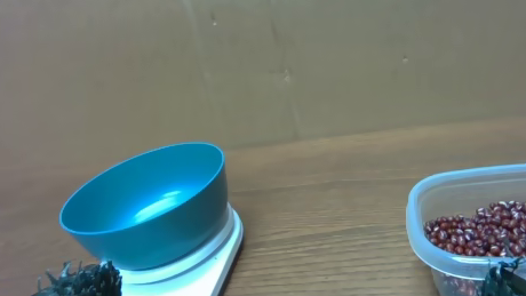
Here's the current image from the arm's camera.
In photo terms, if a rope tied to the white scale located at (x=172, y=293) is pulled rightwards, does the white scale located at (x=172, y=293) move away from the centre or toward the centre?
toward the centre
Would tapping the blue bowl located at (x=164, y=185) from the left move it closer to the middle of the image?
yes
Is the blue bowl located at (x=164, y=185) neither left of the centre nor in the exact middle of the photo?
no
